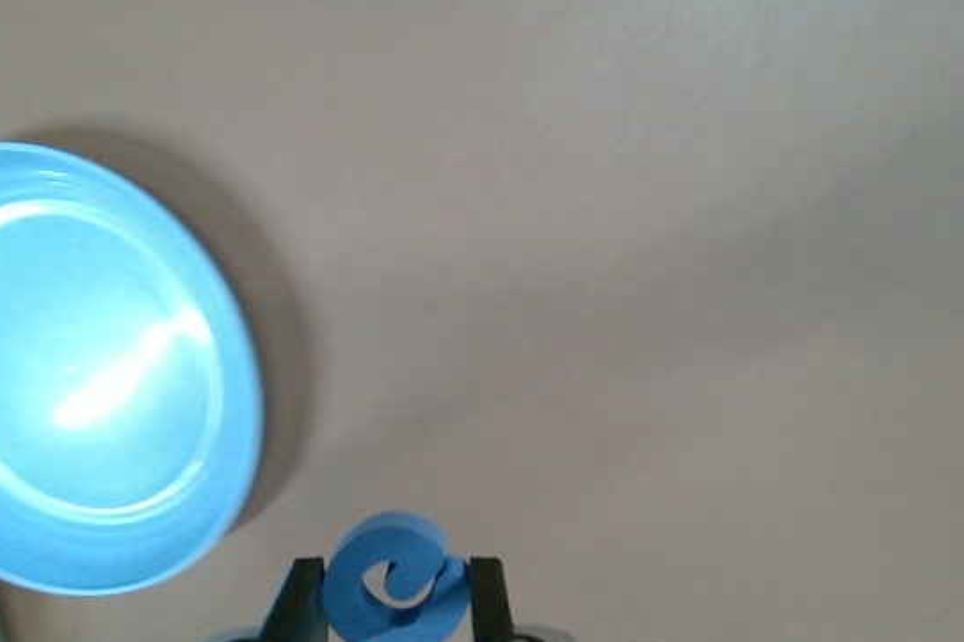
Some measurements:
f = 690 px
How wide is the blue curled letter, for grasping purposes?
Answer: about 1.2 inches
